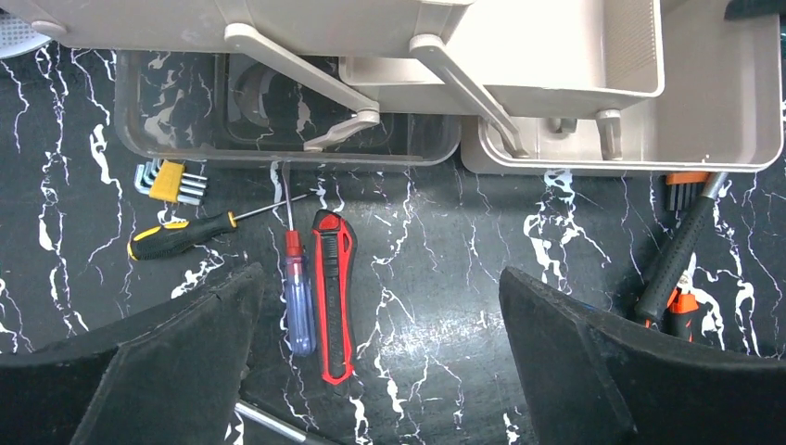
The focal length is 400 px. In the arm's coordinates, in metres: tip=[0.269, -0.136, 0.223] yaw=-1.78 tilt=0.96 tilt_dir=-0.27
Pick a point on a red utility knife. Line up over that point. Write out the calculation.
Red utility knife: pixel (334, 246)
Spot straight below the gripper: (362, 264)
Gap right in the image ~ -0.024 m
Gap up in the image ~ 0.014 m
Image right, in the arm's axes = (cos(yaw), sin(yaw)) = (cos(-1.78), sin(-1.78)) = (-0.208, -0.978)
Image up, in the arm's axes = (-sin(yaw), cos(yaw)) = (0.978, -0.208)
Move = gap right * image right + gap up * image up = -0.024 * (-0.208, -0.978) + 0.014 * (0.978, -0.208) = (0.019, 0.021) m
Target = tip + move = (0.269, -0.136) + (0.019, 0.021) = (0.288, -0.115) m
Length of the move = sqrt(0.019**2 + 0.021**2) = 0.028 m
Lined up to begin with (within 0.02 m)? 0.028 >= 0.02, so no
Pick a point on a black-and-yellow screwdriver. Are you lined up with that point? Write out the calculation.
Black-and-yellow screwdriver: pixel (165, 240)
Spot straight below the gripper: (362, 264)
Gap right in the image ~ -0.158 m
Gap up in the image ~ 0.018 m
Image right, in the arm's axes = (cos(yaw), sin(yaw)) = (cos(-1.78), sin(-1.78)) = (-0.208, -0.978)
Image up, in the arm's axes = (-sin(yaw), cos(yaw)) = (0.978, -0.208)
Move = gap right * image right + gap up * image up = -0.158 * (-0.208, -0.978) + 0.018 * (0.978, -0.208) = (0.050, 0.151) m
Target = tip + move = (0.269, -0.136) + (0.050, 0.151) = (0.319, 0.015) m
Length of the move = sqrt(0.050**2 + 0.151**2) = 0.159 m
Lined up (within 0.02 m)? 0.159 >= 0.02, so no
